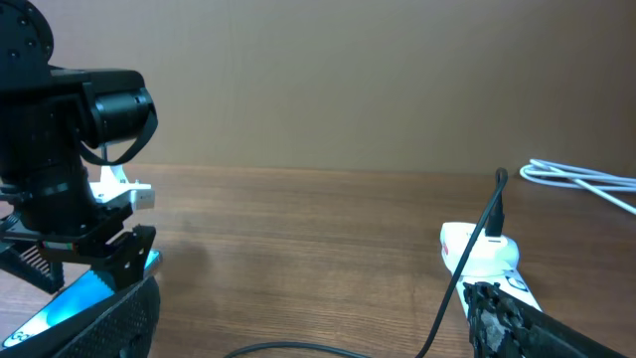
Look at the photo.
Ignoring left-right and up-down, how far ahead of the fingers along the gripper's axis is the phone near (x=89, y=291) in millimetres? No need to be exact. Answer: about 184 millimeters
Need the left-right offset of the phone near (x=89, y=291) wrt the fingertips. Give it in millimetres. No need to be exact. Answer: left 239 millimeters
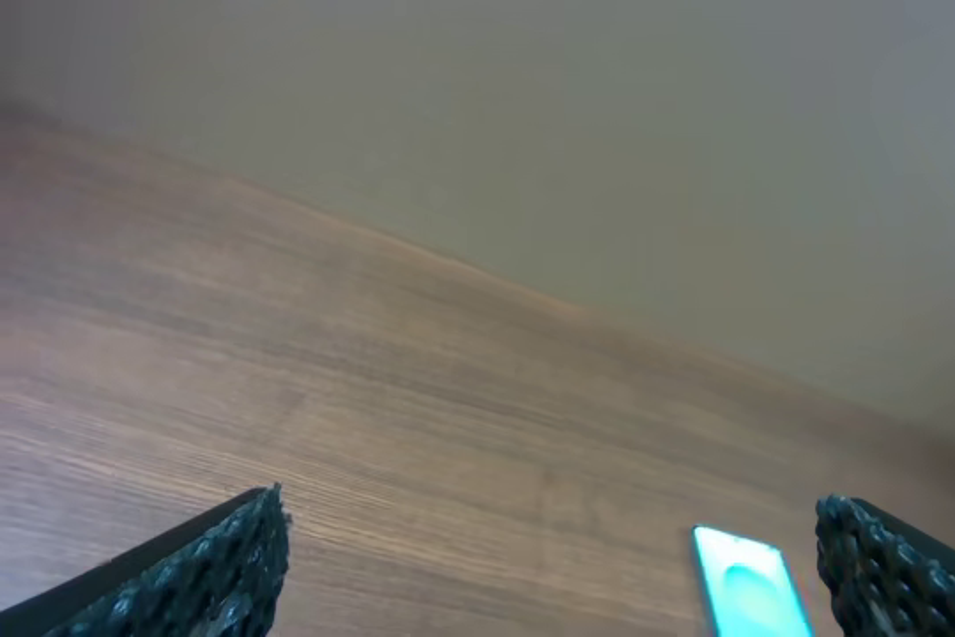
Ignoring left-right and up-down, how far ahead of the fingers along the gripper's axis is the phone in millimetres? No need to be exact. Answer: about 170 millimeters
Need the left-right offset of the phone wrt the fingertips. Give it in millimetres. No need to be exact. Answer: right 118 millimeters
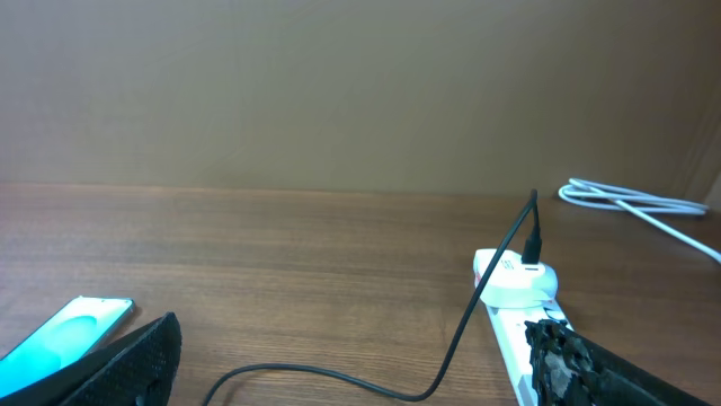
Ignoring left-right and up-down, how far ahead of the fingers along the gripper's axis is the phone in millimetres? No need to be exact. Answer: about 197 millimeters
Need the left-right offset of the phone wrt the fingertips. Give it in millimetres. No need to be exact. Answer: left 256 millimeters
